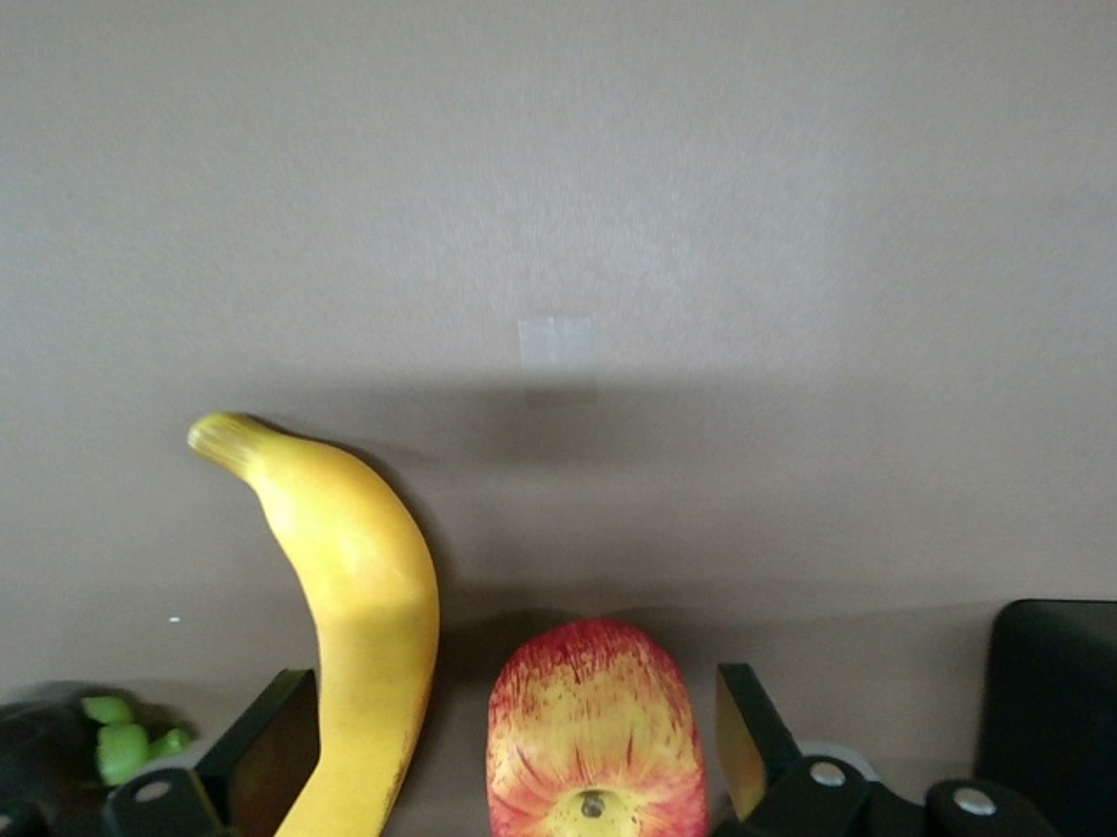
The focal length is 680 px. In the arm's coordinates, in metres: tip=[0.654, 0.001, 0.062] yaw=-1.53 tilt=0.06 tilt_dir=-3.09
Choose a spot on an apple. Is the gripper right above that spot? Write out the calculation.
Apple: at (596, 750)
Where the gripper would land: (534, 576)
Offset right in the picture ≈ 0.018 m
Offset up in the picture ≈ -0.026 m
Picture right, in the arm's axes = (cos(yaw), sin(yaw)) = (cos(-1.53), sin(-1.53)) = (0.041, -0.999)
Picture up, in the arm's axes = (-sin(yaw), cos(yaw)) = (0.999, 0.041)
Move = offset right * picture right + offset up * picture up = 0.018 * (0.041, -0.999) + (-0.026) * (0.999, 0.041) = (-0.025, -0.019) m
Target = tip + move = (0.654, 0.001) + (-0.025, -0.019) = (0.629, -0.018) m
Distance to move = sqrt((-0.025)^2 + (-0.019)^2) = 0.031 m
Lined up (within 0.02 m)? 0.031 >= 0.02, so no
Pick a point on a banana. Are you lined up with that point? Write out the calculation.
Banana: at (351, 539)
Where the gripper would land: (534, 576)
Offset right in the picture ≈ -0.053 m
Offset up in the picture ≈ 0.023 m
Picture right, in the arm's axes = (cos(yaw), sin(yaw)) = (cos(-1.53), sin(-1.53)) = (0.041, -0.999)
Picture up, in the arm's axes = (-sin(yaw), cos(yaw)) = (0.999, 0.041)
Move = offset right * picture right + offset up * picture up = -0.053 * (0.041, -0.999) + 0.023 * (0.999, 0.041) = (0.021, 0.054) m
Target = tip + move = (0.654, 0.001) + (0.021, 0.054) = (0.675, 0.055) m
Distance to move = sqrt(0.021^2 + 0.054^2) = 0.058 m
Lined up (within 0.02 m)? 0.058 >= 0.02, so no
